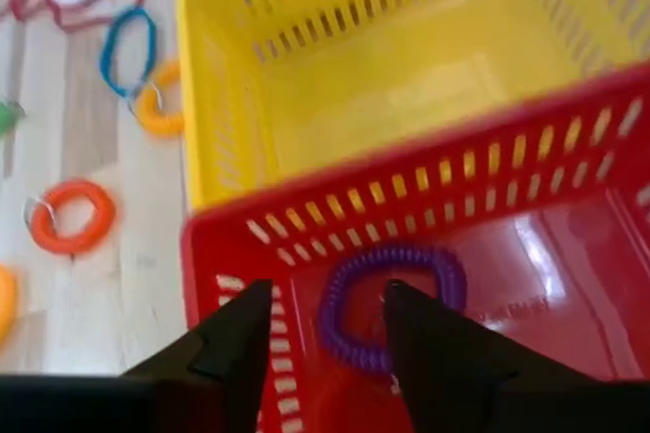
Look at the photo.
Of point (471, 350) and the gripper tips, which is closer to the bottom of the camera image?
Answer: point (471, 350)
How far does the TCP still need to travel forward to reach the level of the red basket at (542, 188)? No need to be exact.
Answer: 0.04 m
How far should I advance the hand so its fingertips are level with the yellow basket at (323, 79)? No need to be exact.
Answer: 0.12 m
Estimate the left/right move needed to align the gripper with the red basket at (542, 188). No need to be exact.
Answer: 0.07 m to the right
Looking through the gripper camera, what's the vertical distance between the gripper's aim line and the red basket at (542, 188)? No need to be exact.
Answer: 0.02 m up
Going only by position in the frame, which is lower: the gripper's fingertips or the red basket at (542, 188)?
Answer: the gripper's fingertips
